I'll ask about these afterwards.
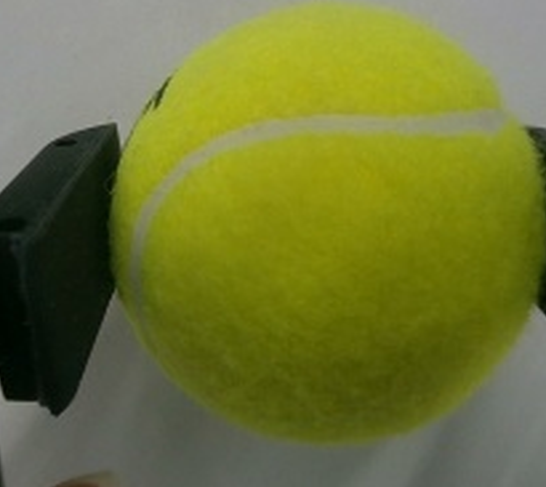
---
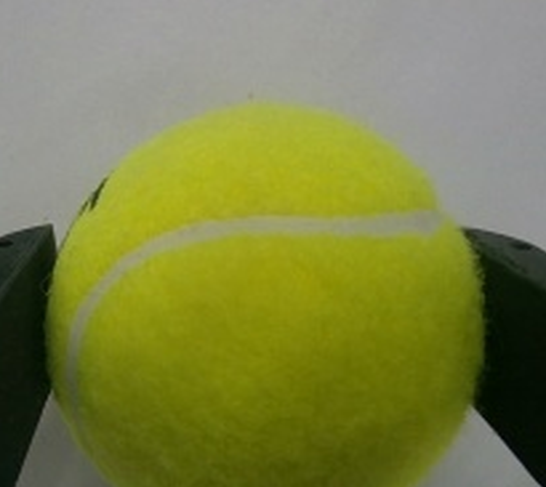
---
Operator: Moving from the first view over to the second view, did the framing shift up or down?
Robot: up
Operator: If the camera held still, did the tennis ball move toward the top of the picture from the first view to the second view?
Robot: no
